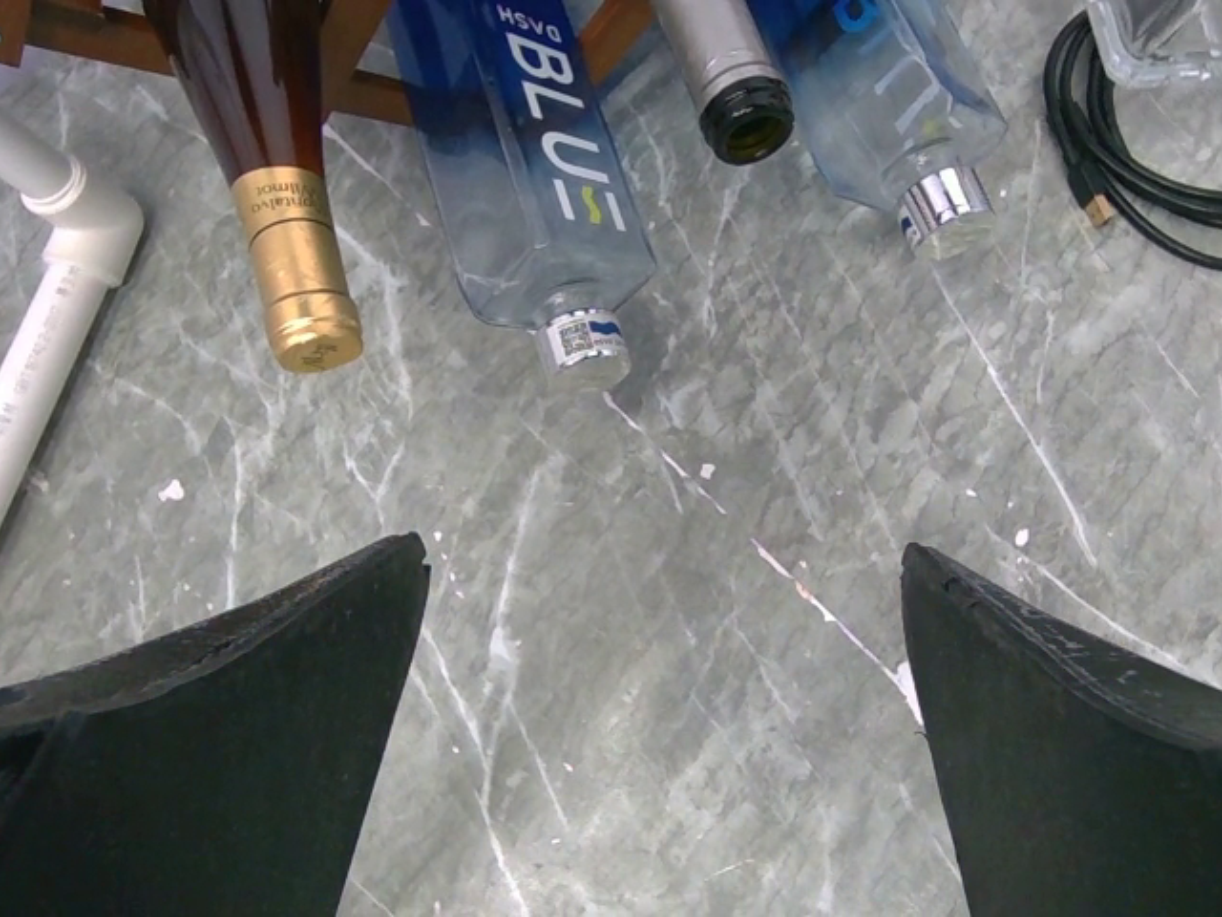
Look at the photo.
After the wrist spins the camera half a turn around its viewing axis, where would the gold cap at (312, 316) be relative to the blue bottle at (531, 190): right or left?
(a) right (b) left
a
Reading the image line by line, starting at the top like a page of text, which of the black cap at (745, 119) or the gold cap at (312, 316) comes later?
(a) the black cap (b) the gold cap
b
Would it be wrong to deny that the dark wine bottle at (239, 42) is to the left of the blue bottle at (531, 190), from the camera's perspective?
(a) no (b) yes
b
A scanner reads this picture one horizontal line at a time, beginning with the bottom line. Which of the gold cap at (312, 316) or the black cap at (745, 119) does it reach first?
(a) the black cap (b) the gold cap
b
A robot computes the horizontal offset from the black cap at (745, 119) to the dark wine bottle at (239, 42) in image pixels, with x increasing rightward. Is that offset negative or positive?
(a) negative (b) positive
a
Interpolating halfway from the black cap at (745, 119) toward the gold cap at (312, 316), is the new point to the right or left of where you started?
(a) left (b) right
a
